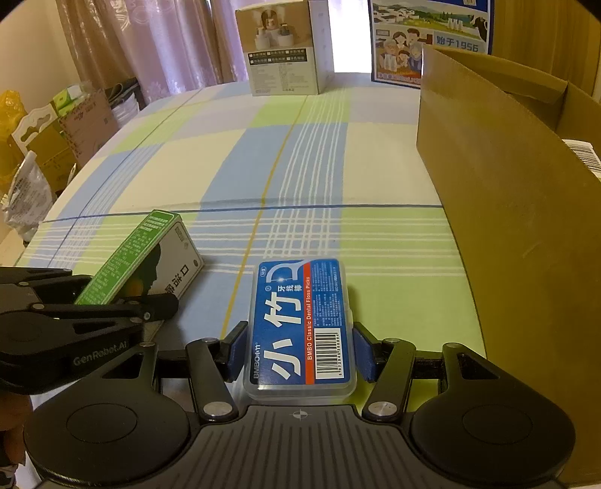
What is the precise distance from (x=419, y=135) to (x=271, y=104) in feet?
0.89

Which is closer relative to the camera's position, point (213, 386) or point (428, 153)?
point (213, 386)

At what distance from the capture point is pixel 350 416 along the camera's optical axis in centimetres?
5.5

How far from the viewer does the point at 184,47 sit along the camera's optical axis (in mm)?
1056

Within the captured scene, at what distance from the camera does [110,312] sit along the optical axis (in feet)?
0.41

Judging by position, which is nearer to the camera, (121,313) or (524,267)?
(524,267)

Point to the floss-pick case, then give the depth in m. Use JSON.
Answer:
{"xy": [300, 327], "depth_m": 0.127}

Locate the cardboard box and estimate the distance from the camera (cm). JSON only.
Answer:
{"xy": [506, 225], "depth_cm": 12.1}

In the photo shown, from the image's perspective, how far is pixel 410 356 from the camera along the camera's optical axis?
0.08m

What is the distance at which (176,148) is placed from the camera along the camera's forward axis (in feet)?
1.24

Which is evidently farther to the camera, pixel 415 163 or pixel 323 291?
pixel 415 163

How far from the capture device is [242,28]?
0.36 metres

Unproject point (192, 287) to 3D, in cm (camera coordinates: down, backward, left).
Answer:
(2.2, -21.4, 8.5)

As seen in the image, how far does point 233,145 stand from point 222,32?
3.903 feet

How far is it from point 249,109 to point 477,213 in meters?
0.41

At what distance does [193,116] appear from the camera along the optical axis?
1.498 feet

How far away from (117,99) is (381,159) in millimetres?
1441

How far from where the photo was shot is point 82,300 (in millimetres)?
143

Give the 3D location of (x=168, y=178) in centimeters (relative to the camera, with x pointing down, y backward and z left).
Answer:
(-10.6, -32.6, 16.8)
